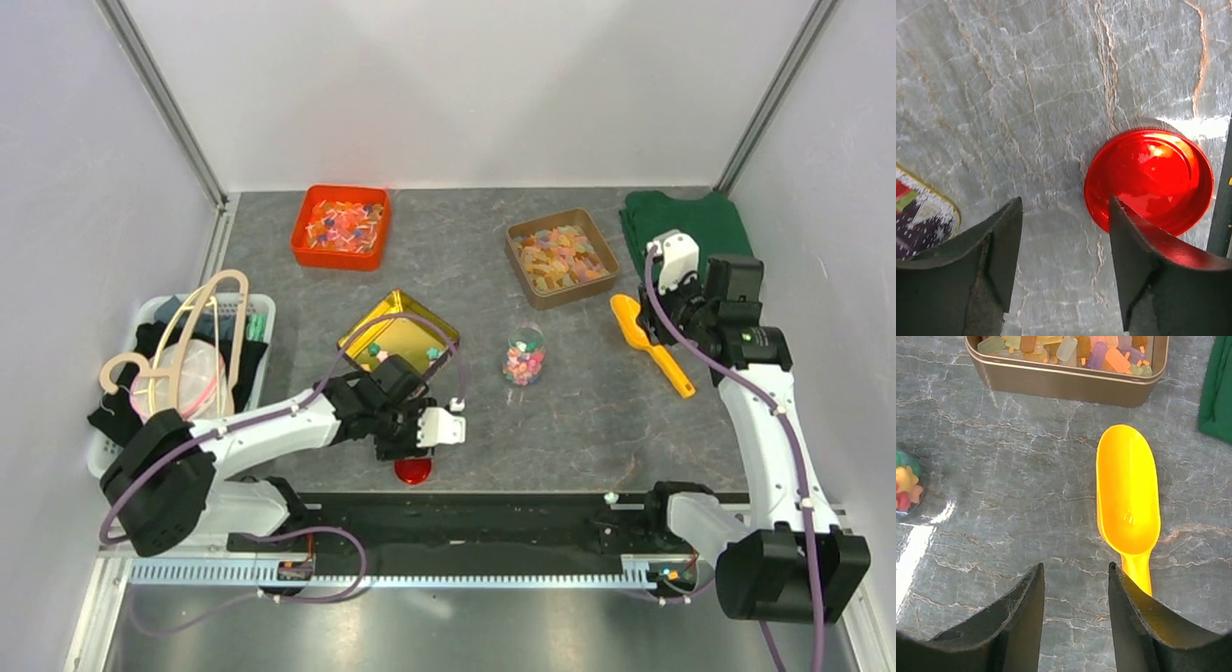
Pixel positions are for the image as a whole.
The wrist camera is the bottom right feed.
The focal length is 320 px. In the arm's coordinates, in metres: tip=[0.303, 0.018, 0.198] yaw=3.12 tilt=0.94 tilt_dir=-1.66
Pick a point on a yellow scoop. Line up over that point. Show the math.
Yellow scoop: pixel (1128, 497)
Spot straight below the gripper: (1062, 563)
Gap right in the picture ~ 0.064 m
Gap up in the picture ~ 0.064 m
Picture right, in the arm's axes = (cos(yaw), sin(yaw)) = (cos(3.12), sin(3.12)) = (-1.000, 0.022)
Picture up, in the arm's axes = (-sin(yaw), cos(yaw)) = (-0.022, -1.000)
Move = gap right * picture right + gap up * picture up = 0.064 * (-1.000, 0.022) + 0.064 * (-0.022, -1.000) = (-0.065, -0.063) m
Target = tip + move = (0.303, 0.018) + (-0.065, -0.063) = (0.238, -0.045) m
Distance to move = sqrt((-0.065)**2 + (-0.063)**2) = 0.091 m
Lined up to begin with (within 0.02 m)? 0.091 >= 0.02, so no
